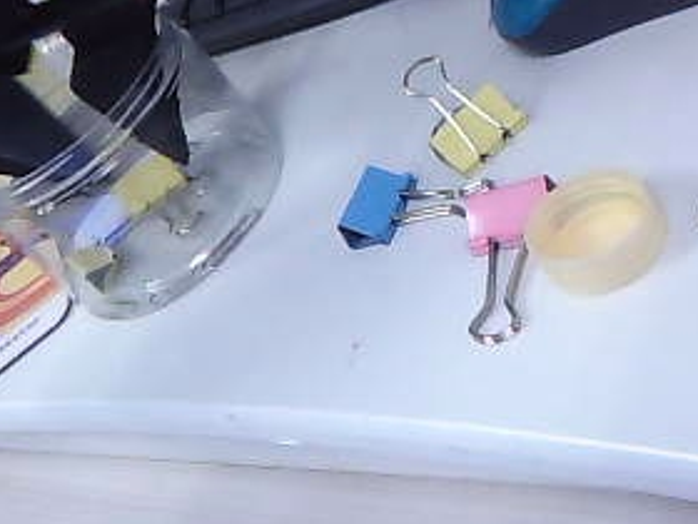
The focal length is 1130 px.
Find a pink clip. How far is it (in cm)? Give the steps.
Location: (499, 213)
Edges: (502, 185), (517, 246)
Span in pixels = √((517 − 502)² + (246 − 185)²) = 63 px
Real span ≈ 1.8 cm
Depth = focal length × real span ÷ span in pixels = 1130 × 1.8 ÷ 63 = 32.3 cm
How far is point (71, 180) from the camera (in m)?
0.372
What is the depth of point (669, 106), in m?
0.308
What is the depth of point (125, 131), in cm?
36.6
